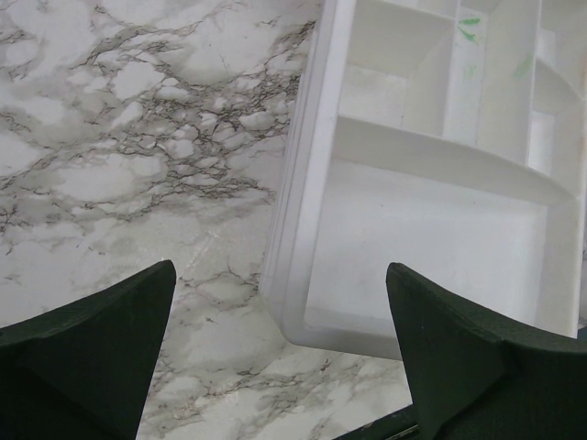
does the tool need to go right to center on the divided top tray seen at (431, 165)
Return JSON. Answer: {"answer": true}
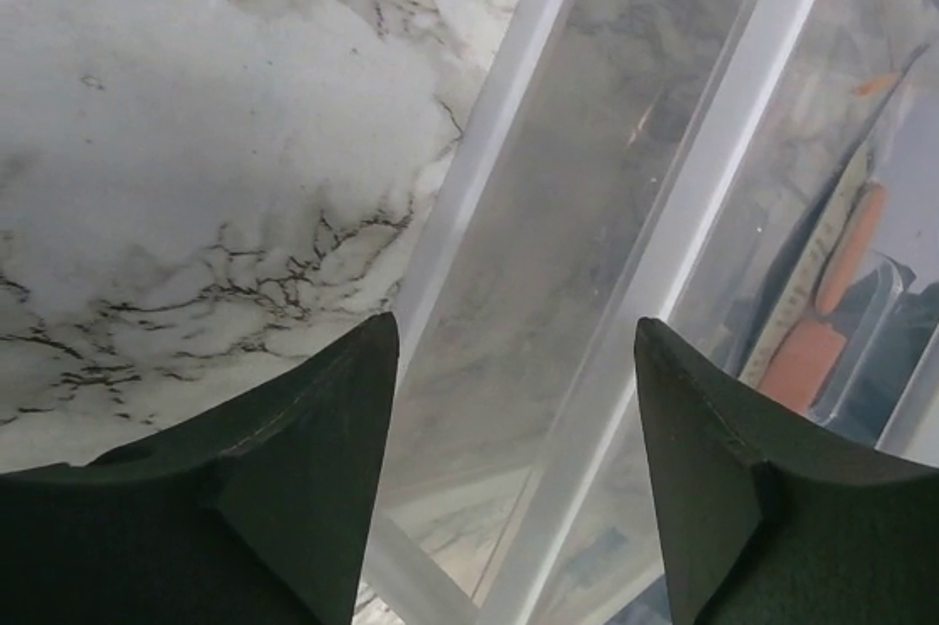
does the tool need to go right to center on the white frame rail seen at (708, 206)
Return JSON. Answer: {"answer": true}
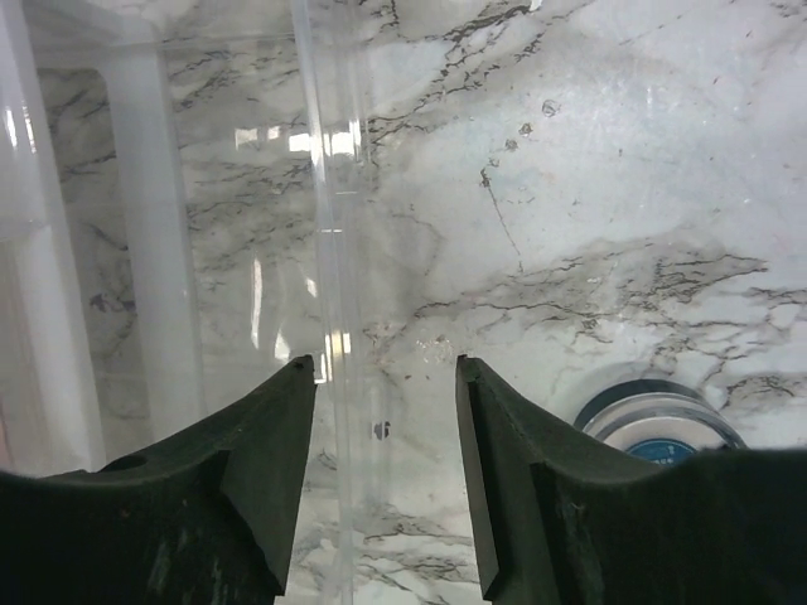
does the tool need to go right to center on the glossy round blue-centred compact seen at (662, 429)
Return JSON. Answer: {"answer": true}
